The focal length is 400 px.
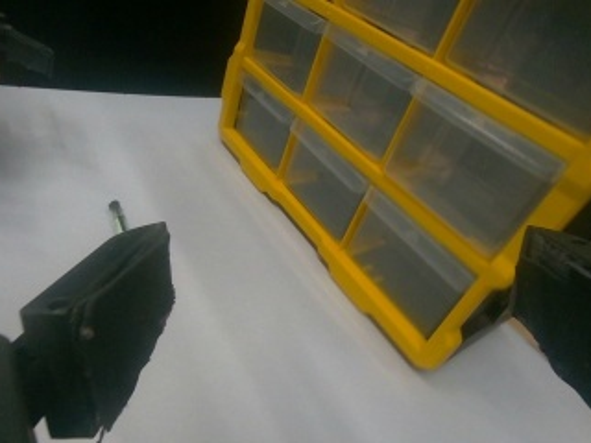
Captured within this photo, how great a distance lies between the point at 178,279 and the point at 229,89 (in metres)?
0.27

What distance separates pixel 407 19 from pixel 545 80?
4.65 inches

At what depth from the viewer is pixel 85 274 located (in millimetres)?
71

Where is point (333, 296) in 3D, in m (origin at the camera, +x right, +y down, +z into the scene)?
(0.036, 0.071, 0.378)

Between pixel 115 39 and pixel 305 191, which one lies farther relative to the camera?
pixel 115 39

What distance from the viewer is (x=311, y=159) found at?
0.41 metres

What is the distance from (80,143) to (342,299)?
335 mm

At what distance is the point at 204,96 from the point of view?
64.1 centimetres

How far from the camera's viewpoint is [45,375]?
6.3cm

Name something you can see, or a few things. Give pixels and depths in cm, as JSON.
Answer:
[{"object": "tube", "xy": [117, 216], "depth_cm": 36.9}, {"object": "organizer", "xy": [425, 157], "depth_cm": 30.7}]

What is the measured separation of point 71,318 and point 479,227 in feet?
0.89

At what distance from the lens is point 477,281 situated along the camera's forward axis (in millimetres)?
277

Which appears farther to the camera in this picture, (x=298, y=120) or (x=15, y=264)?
(x=298, y=120)

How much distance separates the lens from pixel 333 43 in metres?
0.35

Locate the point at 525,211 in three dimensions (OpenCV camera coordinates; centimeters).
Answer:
(14.6, -0.6, 25.1)

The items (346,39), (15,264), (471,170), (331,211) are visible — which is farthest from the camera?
(331,211)

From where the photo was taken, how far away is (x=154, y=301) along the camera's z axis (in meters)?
0.08

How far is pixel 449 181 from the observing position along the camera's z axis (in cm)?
29.3
